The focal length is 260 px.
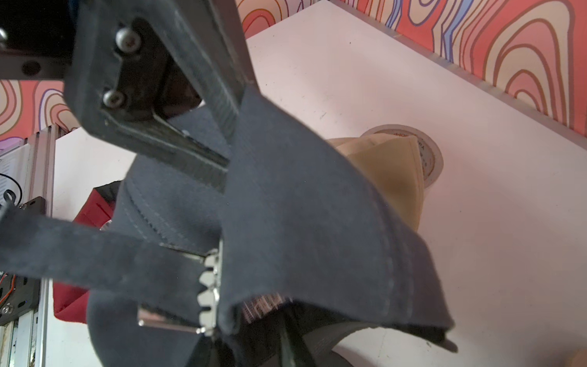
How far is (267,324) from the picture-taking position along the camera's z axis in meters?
0.083

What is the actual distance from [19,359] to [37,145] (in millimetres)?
418

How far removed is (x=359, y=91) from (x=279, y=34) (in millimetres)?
256

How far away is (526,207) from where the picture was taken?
13.79 inches

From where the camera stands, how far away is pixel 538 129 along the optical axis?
404 millimetres

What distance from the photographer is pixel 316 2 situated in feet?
2.199

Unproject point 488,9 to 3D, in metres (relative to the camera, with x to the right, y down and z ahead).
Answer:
(0.277, -0.235, 0.428)

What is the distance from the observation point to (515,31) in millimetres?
416

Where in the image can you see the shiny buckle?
(210, 289)

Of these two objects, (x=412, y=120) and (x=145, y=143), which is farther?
(x=412, y=120)

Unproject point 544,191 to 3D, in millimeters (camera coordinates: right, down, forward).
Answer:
(289, 8, 360)

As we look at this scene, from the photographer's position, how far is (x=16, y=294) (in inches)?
12.44

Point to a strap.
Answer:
(73, 246)

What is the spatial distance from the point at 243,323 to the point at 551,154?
458 mm

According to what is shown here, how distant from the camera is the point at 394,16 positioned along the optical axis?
0.560m

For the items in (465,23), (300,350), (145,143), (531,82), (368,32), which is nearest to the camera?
(300,350)

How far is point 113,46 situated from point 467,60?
21.79 inches

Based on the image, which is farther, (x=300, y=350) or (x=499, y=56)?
(x=499, y=56)

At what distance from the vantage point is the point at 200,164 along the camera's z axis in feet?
0.285
